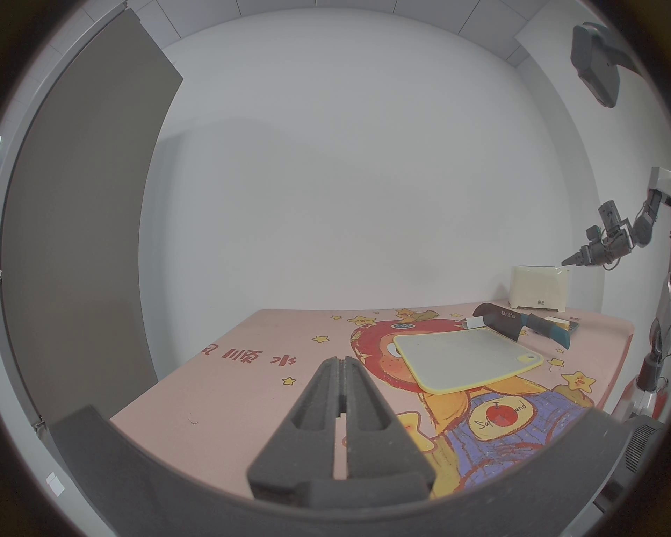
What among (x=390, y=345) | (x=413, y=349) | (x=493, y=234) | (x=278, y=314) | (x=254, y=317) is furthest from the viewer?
(x=493, y=234)

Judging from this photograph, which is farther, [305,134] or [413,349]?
[305,134]

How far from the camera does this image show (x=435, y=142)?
614 mm

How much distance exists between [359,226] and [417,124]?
53.5 cm

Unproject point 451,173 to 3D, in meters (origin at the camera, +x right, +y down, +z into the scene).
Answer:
(0.487, -0.395, 0.629)

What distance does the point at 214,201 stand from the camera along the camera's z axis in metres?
0.60

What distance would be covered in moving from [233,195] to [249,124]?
0.32 meters

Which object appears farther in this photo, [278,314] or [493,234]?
[493,234]

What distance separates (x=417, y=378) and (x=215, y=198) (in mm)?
809

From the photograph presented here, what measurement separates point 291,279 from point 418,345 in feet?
1.45

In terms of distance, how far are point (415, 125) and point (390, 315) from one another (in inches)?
30.30

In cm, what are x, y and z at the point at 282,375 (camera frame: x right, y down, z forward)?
(-7.8, 16.4, 24.6)

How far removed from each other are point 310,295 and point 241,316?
10.68 inches

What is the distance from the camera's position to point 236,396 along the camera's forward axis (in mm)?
186

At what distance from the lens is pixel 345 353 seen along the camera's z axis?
0.32 metres

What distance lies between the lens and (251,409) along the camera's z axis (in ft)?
0.55

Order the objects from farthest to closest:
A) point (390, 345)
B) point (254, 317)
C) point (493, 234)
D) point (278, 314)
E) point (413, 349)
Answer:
1. point (493, 234)
2. point (278, 314)
3. point (254, 317)
4. point (390, 345)
5. point (413, 349)

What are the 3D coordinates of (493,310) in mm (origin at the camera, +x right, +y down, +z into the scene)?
(394, 106, 354)

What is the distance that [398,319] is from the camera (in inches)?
20.20

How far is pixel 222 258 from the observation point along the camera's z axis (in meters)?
0.61

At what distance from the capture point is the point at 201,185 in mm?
590

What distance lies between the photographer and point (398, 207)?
62.6 centimetres
